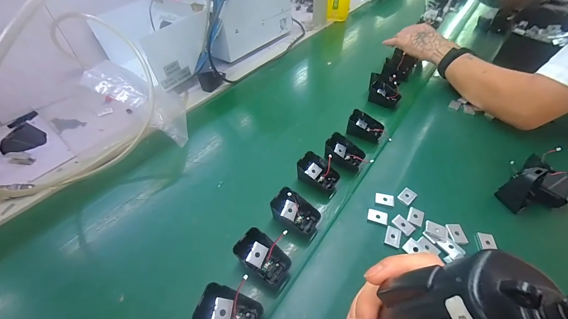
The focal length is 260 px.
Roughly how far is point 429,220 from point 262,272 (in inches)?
9.74

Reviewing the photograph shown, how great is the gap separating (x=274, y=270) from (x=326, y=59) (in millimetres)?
909

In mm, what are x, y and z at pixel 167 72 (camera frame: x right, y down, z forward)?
(-258, -192, 577)

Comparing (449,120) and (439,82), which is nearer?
(449,120)

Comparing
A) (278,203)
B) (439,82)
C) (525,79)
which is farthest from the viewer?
(439,82)

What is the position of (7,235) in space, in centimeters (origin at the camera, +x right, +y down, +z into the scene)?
(-38.9, 10.6, 36.6)

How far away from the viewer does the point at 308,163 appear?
432mm

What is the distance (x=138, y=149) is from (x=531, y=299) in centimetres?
55.3

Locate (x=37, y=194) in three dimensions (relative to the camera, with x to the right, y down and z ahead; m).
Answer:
(-0.406, 0.058, 0.428)

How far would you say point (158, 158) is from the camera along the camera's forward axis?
21.04 inches

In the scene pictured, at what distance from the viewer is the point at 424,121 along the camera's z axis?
552 mm

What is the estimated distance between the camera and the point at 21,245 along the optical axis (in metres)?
0.39

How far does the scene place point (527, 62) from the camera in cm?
64.2

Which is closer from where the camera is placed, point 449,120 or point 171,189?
point 171,189

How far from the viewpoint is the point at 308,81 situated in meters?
1.02

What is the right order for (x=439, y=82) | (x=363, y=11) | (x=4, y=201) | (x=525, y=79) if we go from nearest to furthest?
(x=4, y=201) → (x=525, y=79) → (x=439, y=82) → (x=363, y=11)

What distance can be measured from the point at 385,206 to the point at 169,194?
344 millimetres

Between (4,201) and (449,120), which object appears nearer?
(4,201)

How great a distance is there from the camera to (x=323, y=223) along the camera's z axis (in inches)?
15.24

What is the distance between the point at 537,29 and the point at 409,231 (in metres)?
0.87

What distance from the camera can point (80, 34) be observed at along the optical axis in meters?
0.60

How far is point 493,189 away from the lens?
0.42 m

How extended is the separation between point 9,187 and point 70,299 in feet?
0.76
